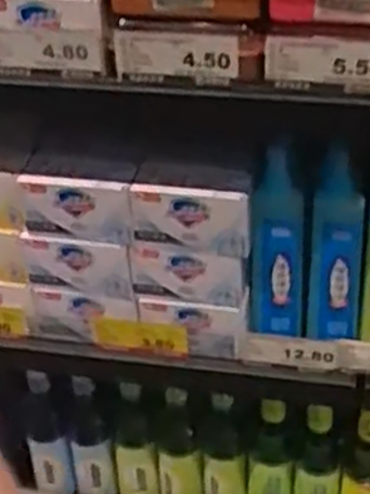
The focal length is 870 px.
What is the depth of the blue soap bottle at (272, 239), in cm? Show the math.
Endpoints: (279, 144), (275, 334)
Real size ≈ 16.9 cm
Apparent size = √((279 - 275)² + (334 - 144)²) = 190 px
Depth = focal length × real size / apparent size = 870 × 16.9 / 190 = 77.4 cm
